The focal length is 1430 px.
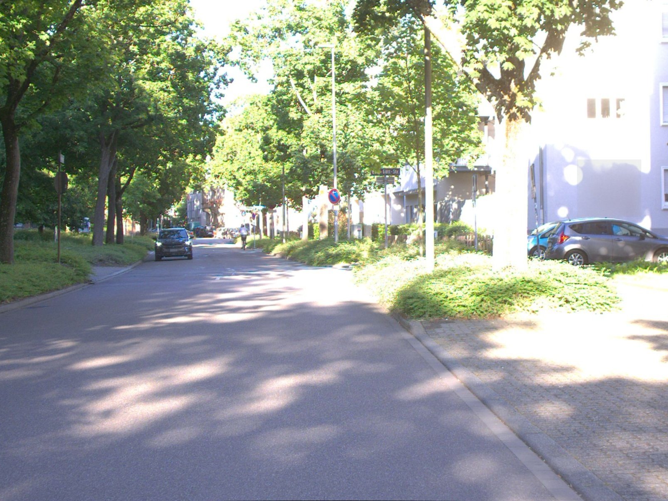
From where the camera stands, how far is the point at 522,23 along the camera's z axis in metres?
19.5

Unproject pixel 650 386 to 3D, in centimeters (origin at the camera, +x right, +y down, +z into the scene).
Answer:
(273, 117, 1235)

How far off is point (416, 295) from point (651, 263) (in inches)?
538

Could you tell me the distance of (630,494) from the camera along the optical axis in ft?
25.9

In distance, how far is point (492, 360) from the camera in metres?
15.1

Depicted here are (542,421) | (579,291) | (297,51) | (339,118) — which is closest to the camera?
(542,421)

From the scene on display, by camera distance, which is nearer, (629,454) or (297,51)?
(629,454)

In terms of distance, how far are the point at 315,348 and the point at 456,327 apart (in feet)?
9.73

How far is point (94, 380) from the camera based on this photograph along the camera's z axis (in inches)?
522

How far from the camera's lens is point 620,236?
135ft

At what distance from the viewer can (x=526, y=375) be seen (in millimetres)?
13679

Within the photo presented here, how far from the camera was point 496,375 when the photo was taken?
13.8 m

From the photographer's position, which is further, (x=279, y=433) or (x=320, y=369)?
(x=320, y=369)

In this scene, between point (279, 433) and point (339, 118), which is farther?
point (339, 118)

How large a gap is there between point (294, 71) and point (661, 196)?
21413 millimetres

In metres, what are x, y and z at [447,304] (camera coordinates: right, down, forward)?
(1.61, 0.76, 20.36)

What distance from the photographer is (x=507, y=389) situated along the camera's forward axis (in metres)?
12.8

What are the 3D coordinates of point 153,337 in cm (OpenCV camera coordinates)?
(-224, 107, 1778)

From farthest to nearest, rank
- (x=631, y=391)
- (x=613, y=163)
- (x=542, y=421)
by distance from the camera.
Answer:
(x=613, y=163) > (x=631, y=391) > (x=542, y=421)

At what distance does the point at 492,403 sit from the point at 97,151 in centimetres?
5883

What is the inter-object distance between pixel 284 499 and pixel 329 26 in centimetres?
6016

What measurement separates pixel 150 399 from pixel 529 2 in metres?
11.5

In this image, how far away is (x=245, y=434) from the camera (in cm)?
1004
